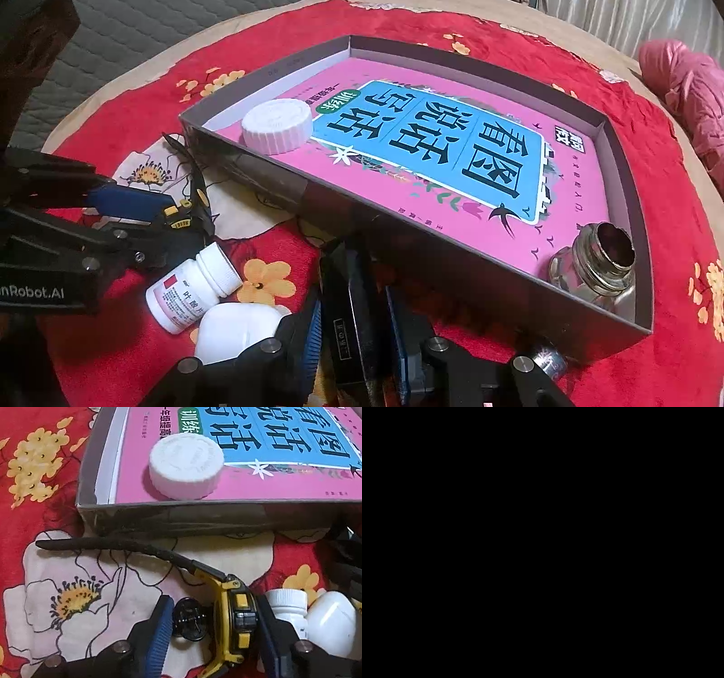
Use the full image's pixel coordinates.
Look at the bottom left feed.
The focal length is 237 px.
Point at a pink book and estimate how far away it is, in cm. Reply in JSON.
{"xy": [294, 437], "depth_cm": 19.5}
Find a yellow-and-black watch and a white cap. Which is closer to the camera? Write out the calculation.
Yellow-and-black watch: pixel (236, 618), depth ≈ 10.1 cm
White cap: pixel (185, 468), depth ≈ 14.0 cm
Depths: 10.1 < 14.0
Closer: yellow-and-black watch
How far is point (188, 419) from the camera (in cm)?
19.1
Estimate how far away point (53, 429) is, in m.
0.170
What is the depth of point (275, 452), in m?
0.182
